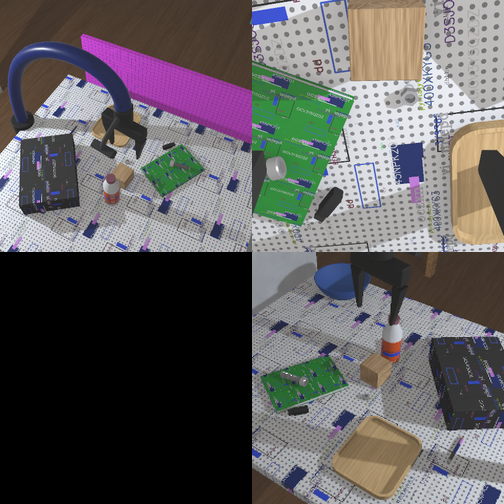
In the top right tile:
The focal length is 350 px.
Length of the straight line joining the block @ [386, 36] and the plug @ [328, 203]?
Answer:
22.7 cm
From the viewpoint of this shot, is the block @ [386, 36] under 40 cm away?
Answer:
Yes
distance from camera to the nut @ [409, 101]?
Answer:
36.0 cm
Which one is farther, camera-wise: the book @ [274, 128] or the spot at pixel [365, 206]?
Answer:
The spot at pixel [365, 206]
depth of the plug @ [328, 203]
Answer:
41.5 cm
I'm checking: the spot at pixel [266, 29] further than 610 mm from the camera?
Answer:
No
